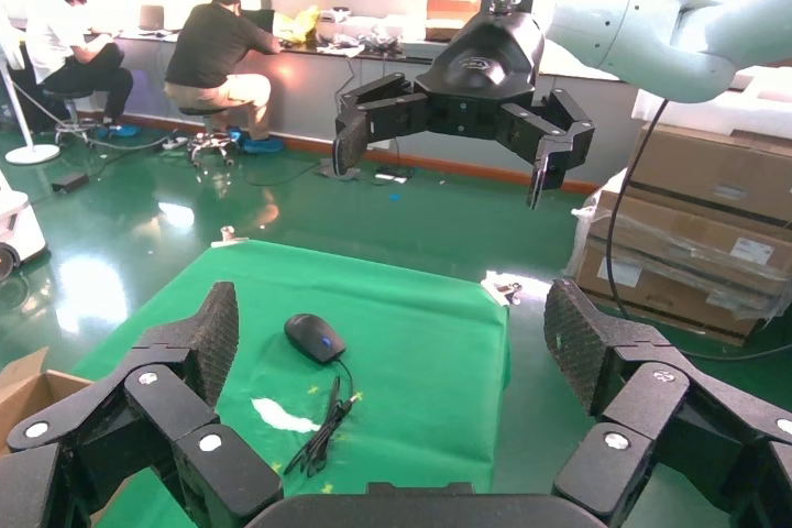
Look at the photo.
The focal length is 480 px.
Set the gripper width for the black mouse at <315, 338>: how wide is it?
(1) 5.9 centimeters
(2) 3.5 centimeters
(1)
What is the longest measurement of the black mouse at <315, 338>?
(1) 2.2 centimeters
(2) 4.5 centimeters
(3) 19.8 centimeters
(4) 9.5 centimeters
(4)
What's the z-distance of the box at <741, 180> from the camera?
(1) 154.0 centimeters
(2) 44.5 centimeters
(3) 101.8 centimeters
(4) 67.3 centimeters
(1)
